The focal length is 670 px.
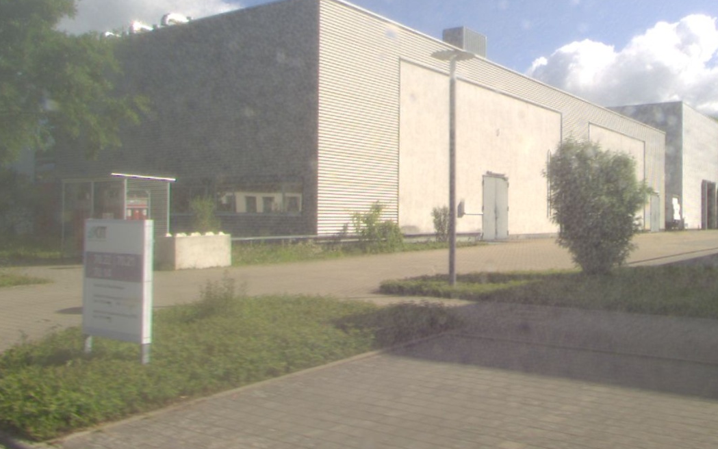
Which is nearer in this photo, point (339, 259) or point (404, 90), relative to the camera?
point (339, 259)

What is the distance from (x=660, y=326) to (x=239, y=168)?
20.2 m

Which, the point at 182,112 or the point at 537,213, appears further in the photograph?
the point at 537,213

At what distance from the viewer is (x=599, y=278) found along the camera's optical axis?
41.9 ft

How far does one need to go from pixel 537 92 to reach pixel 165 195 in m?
23.4

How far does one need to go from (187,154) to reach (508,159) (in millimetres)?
15524

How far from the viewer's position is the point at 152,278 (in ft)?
19.9

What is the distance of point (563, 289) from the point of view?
36.1ft

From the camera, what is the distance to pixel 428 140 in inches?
1125

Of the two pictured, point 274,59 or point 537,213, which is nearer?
point 274,59

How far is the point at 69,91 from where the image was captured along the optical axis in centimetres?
1514

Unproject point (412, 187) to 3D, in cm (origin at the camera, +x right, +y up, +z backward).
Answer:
(225, 146, -2774)

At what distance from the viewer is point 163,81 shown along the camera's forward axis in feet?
96.5

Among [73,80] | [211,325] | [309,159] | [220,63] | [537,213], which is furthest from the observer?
[537,213]

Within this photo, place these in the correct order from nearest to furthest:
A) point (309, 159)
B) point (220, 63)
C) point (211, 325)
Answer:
point (211, 325) → point (309, 159) → point (220, 63)

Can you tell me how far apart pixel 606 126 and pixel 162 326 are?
42.7 m

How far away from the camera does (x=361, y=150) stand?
2516cm

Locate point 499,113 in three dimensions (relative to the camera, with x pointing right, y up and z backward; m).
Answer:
(7.13, 5.38, -33.28)

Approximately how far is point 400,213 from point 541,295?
657 inches

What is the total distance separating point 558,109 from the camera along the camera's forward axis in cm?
3863

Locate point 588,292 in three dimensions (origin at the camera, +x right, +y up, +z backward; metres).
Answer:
(3.81, -1.10, -10.74)

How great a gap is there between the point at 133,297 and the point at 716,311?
724 centimetres

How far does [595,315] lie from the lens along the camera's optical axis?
9203 millimetres
